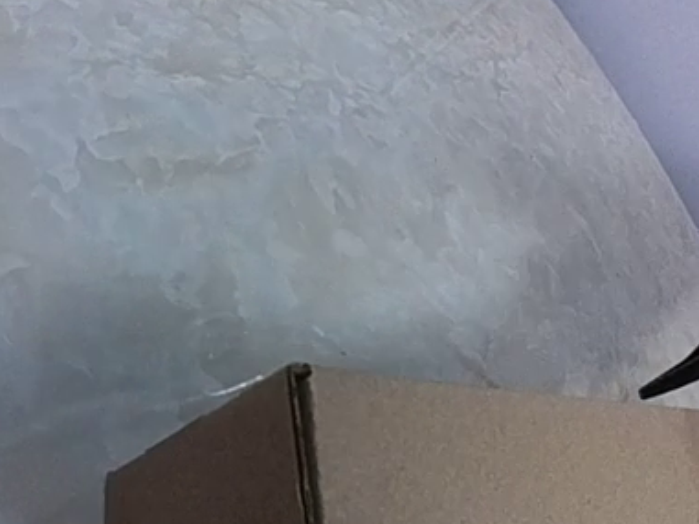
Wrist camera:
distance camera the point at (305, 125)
About 0.284m.
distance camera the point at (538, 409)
About 0.129m.
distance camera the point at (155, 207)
About 0.211m.
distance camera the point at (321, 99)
About 0.302m.
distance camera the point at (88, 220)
About 0.192m.
